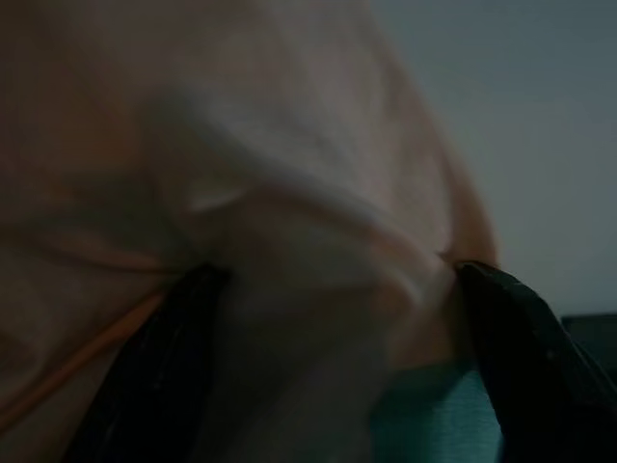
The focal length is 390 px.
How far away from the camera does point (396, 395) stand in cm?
9.0

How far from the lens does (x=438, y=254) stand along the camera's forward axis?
101 millimetres

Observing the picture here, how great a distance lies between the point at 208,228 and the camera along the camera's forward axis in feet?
0.296

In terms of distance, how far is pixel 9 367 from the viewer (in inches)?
3.22

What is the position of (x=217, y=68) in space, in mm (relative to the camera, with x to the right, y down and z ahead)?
(-20, -34, 83)

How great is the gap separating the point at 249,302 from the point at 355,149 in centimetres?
4.4

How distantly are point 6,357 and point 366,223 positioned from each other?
8.2 cm

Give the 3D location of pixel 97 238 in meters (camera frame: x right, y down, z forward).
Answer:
(-0.049, 0.002, 0.090)

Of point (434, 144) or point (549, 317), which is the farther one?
point (434, 144)

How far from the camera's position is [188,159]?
83mm

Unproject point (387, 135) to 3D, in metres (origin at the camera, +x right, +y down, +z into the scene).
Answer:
(0.019, -0.024, 0.100)

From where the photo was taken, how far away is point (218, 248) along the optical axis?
0.092m

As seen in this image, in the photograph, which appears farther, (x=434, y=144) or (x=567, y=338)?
(x=434, y=144)

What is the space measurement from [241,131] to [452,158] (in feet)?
0.198

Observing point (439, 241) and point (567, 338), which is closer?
point (567, 338)

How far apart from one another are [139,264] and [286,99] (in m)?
0.052

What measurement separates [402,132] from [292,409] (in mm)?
72

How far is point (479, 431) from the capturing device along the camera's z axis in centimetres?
9.0

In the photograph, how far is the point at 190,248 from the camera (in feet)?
0.306

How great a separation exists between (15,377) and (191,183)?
54 millimetres

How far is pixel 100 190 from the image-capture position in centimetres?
8.8
